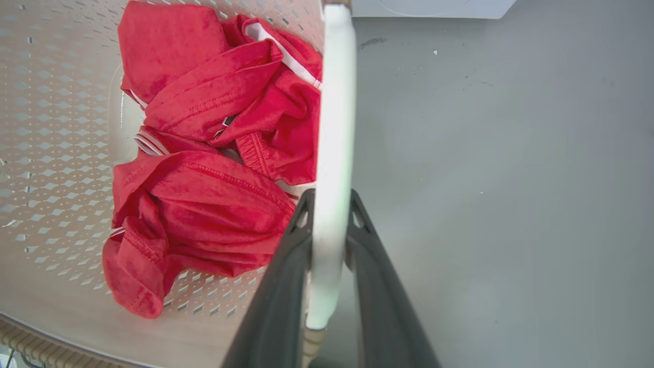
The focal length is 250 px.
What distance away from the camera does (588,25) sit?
13.67 inches

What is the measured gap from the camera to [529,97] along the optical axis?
37.3 cm

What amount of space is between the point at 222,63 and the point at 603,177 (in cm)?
52.8

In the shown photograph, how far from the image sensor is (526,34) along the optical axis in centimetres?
36.8

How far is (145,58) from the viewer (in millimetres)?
216

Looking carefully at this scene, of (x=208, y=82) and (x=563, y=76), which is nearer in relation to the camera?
(x=208, y=82)

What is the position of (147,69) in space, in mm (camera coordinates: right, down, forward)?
(-156, -97, 219)

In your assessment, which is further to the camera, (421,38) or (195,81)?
(421,38)

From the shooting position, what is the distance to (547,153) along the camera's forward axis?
36.9 cm

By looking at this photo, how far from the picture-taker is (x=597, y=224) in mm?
353

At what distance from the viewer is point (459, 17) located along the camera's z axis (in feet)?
1.219

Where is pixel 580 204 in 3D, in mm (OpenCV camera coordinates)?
(380, 37, 358)

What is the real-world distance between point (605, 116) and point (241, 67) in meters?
0.503

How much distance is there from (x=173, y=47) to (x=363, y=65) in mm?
286

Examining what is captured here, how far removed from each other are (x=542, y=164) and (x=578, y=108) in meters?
0.099

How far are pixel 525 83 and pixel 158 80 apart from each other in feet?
1.575

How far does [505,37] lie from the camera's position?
37.5cm

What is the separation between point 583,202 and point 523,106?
0.168 meters

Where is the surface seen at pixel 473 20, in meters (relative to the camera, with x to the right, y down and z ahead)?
(0.229, -0.246, 0.381)

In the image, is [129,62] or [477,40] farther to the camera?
[477,40]

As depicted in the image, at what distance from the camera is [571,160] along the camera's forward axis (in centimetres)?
36.3
